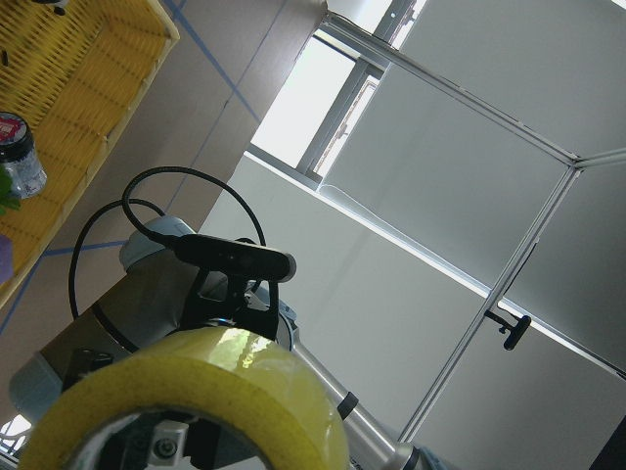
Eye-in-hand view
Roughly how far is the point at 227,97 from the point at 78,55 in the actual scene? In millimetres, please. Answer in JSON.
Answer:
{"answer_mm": 445}
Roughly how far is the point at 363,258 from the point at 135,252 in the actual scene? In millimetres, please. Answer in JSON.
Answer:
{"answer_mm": 1326}
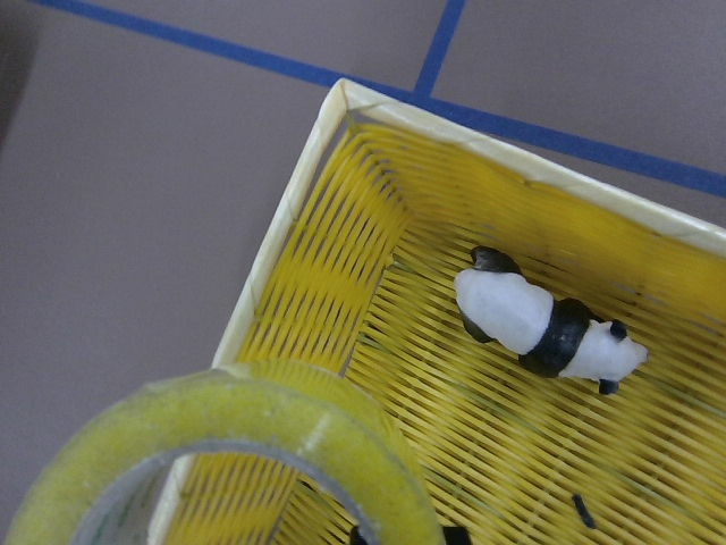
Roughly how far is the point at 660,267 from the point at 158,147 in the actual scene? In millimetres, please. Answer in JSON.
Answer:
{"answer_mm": 299}
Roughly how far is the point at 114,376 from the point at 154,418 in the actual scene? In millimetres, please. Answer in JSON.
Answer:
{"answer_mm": 269}
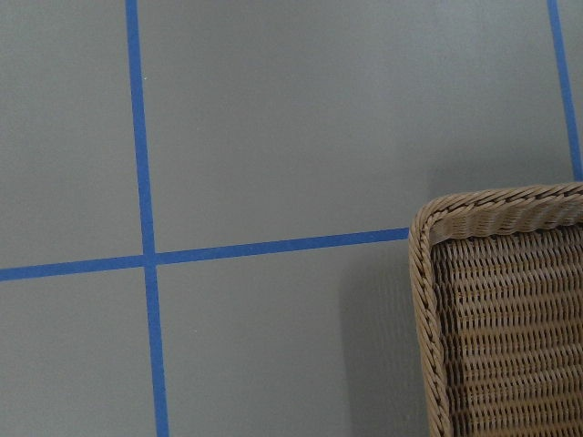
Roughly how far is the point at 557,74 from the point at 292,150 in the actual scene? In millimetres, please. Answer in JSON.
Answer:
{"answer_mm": 273}
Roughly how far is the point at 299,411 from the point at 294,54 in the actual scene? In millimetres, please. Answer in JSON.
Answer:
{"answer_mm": 323}
